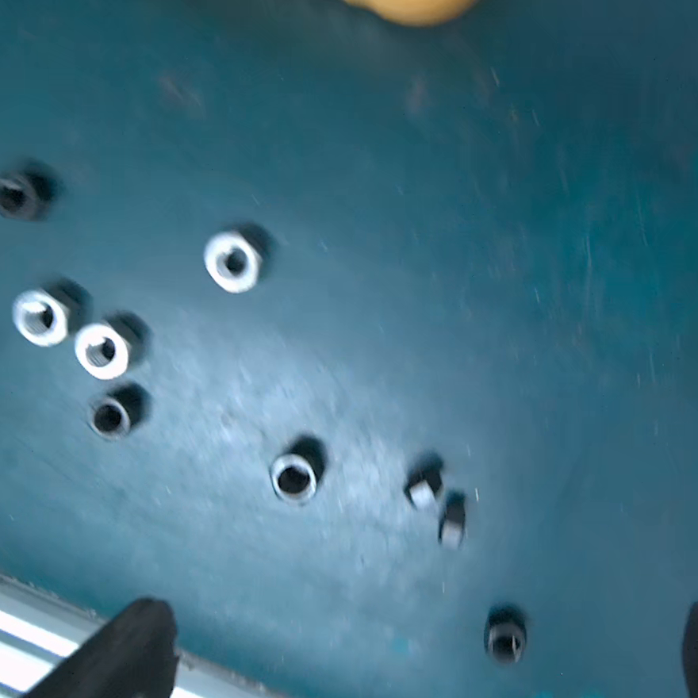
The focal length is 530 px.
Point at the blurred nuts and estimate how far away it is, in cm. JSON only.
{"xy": [234, 261], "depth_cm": 26.3}
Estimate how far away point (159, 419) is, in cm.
27.4
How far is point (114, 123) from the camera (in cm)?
25.3
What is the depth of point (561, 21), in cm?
24.6
